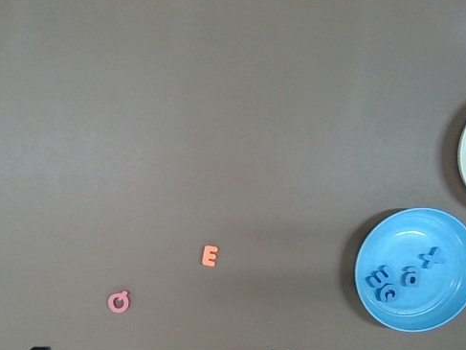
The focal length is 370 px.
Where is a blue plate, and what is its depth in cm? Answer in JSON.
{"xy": [416, 273], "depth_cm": 59.1}
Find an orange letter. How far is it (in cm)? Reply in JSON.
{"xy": [210, 251], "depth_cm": 58.5}
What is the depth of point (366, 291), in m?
0.590
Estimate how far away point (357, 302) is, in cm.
60.5
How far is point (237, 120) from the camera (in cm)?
57.1
